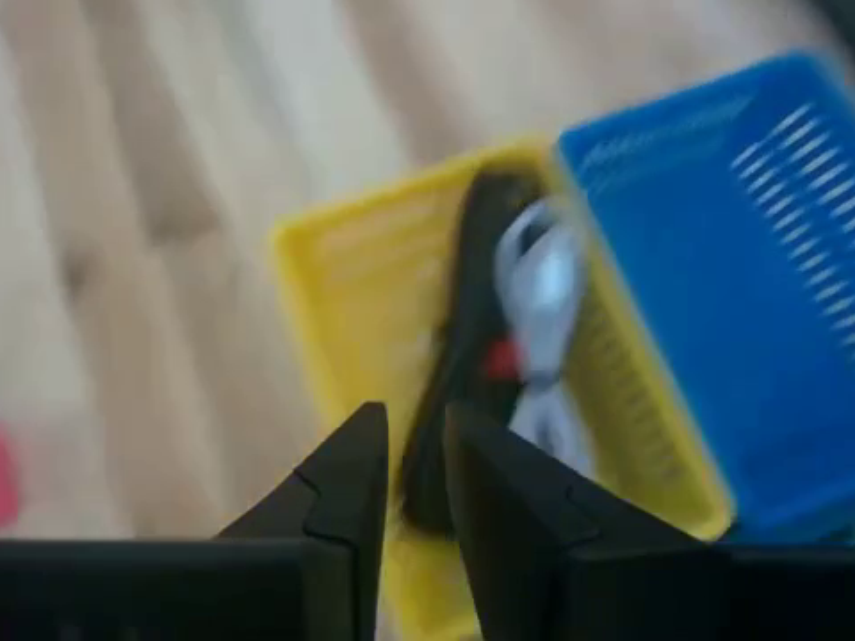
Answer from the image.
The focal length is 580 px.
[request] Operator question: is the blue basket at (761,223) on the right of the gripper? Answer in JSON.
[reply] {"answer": true}
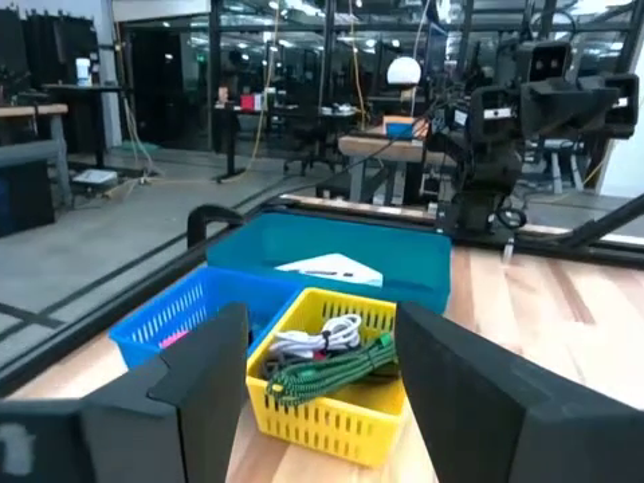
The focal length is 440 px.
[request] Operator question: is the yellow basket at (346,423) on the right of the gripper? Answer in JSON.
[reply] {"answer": true}
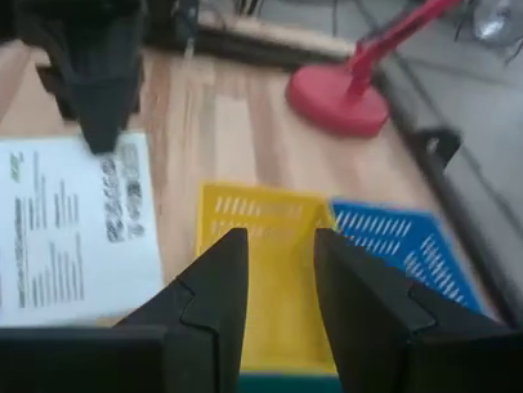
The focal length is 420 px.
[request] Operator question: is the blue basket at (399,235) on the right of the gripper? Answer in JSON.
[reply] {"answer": true}
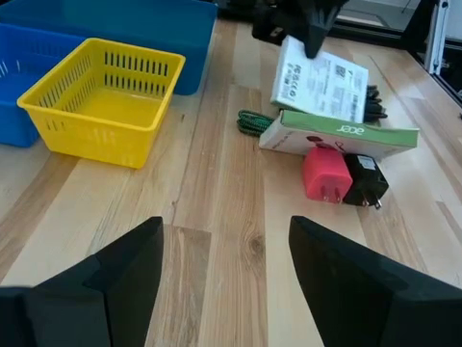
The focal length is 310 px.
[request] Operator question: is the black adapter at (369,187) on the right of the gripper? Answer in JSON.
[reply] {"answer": true}
